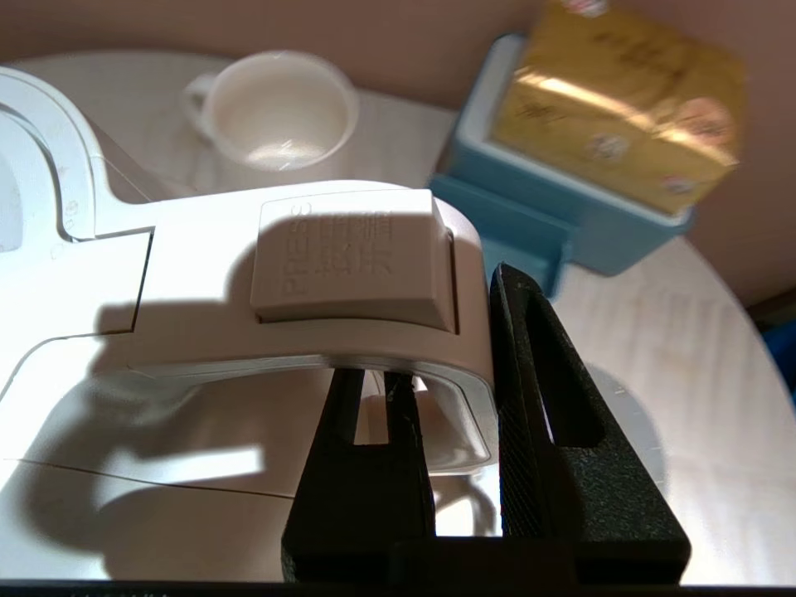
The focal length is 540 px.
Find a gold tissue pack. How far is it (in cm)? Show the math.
Position in the image: (623, 106)
Endpoints: (520, 58), (740, 151)
Apparent span = √((740 − 520)² + (151 − 58)²) = 239 px
Real span ≈ 13.3 cm
Depth = focal length × real span ÷ apparent span = 540 × 13.3 ÷ 239 = 30.1 cm
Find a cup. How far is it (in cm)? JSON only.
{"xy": [273, 109], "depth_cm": 36.8}
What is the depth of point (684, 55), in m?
0.307
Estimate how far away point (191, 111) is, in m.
0.406
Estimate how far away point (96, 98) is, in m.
0.400
